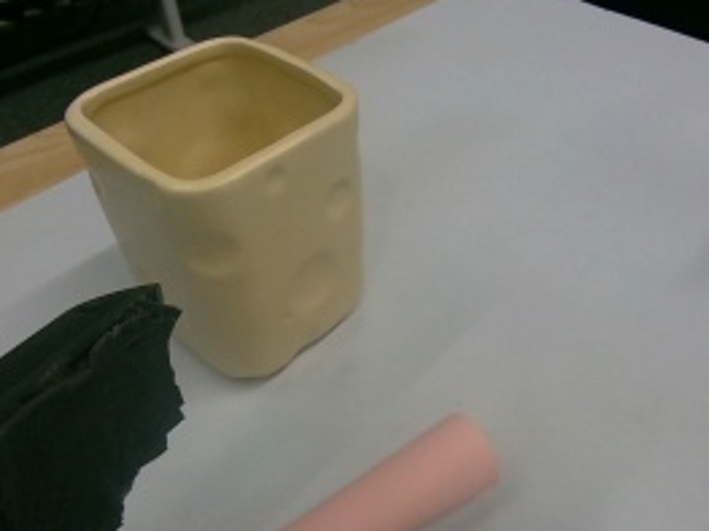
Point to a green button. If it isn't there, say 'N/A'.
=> N/A
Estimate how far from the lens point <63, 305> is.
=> ~29.9cm
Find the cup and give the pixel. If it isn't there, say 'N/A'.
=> <233, 195>
